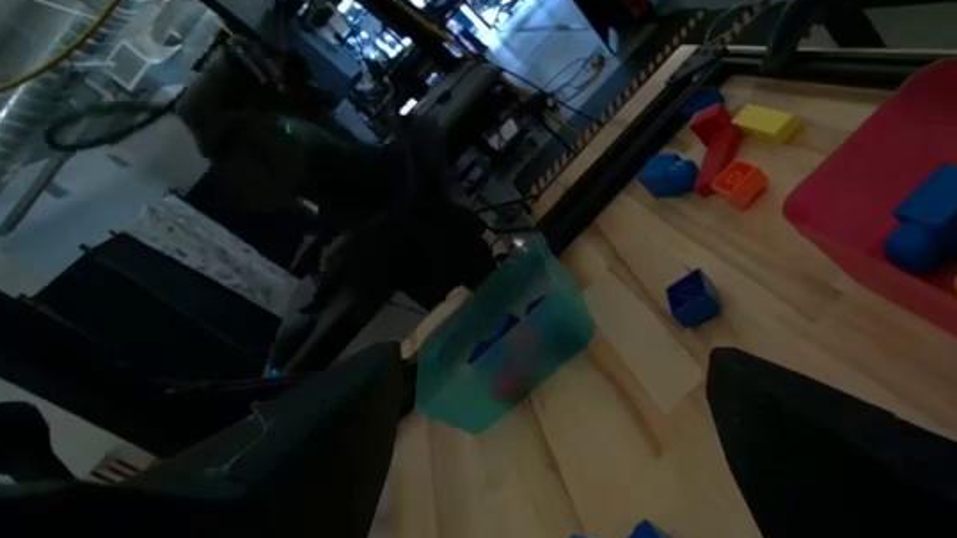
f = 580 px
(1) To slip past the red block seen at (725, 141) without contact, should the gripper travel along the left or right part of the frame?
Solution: left
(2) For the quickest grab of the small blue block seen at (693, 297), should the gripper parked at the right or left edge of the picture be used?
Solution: right
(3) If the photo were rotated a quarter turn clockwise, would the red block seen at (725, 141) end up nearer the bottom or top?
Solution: bottom
